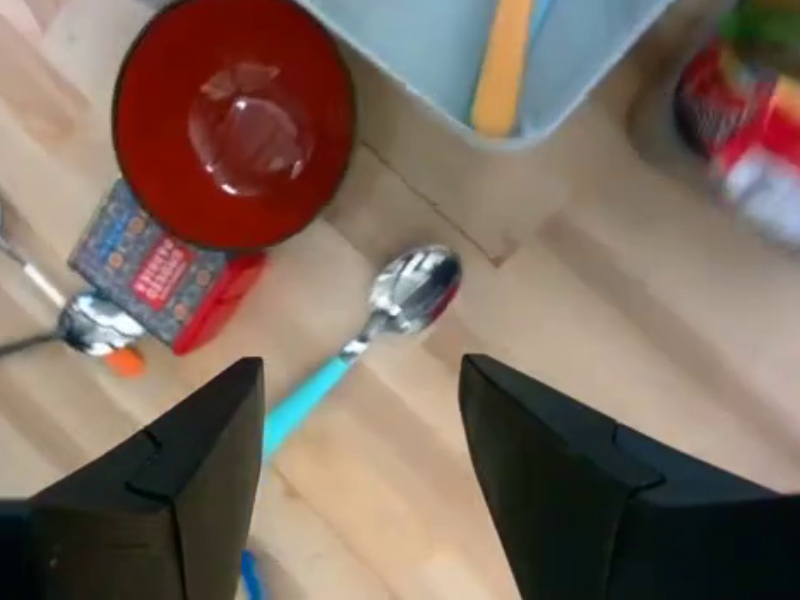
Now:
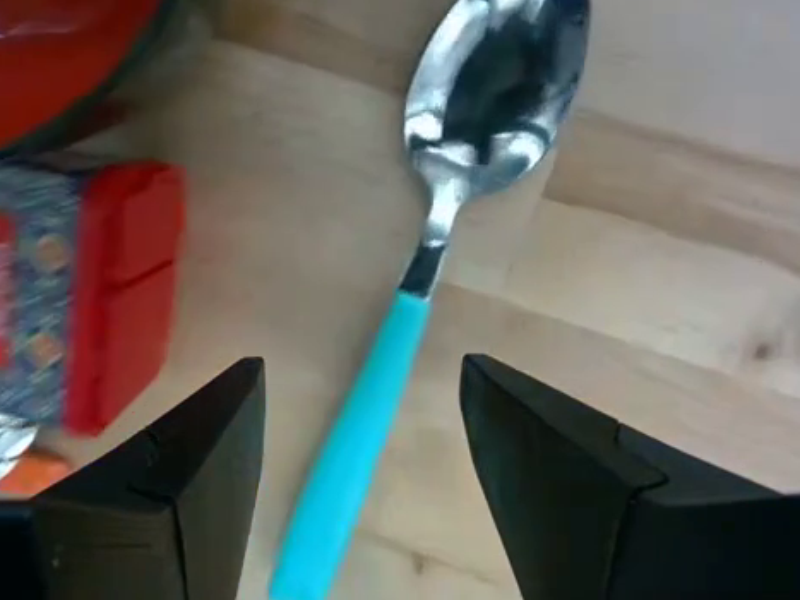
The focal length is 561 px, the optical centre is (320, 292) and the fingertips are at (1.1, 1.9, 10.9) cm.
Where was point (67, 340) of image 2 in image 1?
[190, 313]
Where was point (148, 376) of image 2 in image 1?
[211, 338]
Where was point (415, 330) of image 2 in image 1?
[336, 375]
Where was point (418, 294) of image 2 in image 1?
[346, 359]
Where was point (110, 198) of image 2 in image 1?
[238, 267]
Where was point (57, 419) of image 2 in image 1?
[168, 342]
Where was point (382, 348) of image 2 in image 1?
[318, 377]
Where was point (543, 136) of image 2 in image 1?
[417, 326]
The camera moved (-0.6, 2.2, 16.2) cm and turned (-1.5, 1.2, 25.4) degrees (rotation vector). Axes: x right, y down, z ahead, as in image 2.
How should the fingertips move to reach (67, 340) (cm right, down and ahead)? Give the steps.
Match in image 1: (190, 313)
Lens distortion: small
Corrected for the turn = (190, 313) rotated by (1.5, -1.2, -25.4) degrees = (197, 355)
Shift in x = 197 - 67 = 130 px
Pixels from centre = 197 - 320 = -123 px
Depth = (focal length × move right - pixels from centre × move ahead) / shift = (561 × (-0.6) - (-123) × 16.2) / 130 = (-336.6 - (-1992.6)) / 130 = 1656 / 130 = 12.7 cm
Right of the camera = (x - centre x) × depth / focal length = (67 - 320) × 12.7 / 561 = -5.7 cm
Down from the camera = (y - centre y) × depth / focal length = (340 - 292) × 12.7 / 561 = 1.1 cm
Offset = (right, down, depth) - fingertips = (-5.7, 1.1, 12.7) - (1.1, 1.9, 10.9) = (-6.8, -0.8, 1.8) cm
If I closed now, would that point be between the fingertips? no
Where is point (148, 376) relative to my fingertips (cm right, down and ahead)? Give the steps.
Match in image 1: (211, 338)
Lens distortion: small
Corrected for the turn = (211, 338) rotated by (1.5, -1.2, -25.4) degrees = (227, 369)
Shift in x = 227 - 148 = 79 px
Pixels from centre = 227 - 320 = -93 px
Depth = (focal length × move right - pixels from centre × move ahead) / shift = (561 × (-0.6) - (-93) × 16.2) / 79 = (-336.6 - (-1506.6)) / 79 = 1170 / 79 = 14.8 cm
Right of the camera = (x - centre x) × depth / focal length = (148 - 320) × 14.8 / 561 = -4.5 cm
Down from the camera = (y - centre y) × depth / focal length = (376 - 292) × 14.8 / 561 = 2.2 cm
Offset = (right, down, depth) - fingertips = (-4.5, 2.2, 14.8) - (1.1, 1.9, 10.9) = (-5.6, 0.3, 3.9) cm
If I closed now, would that point be between the fingertips? no
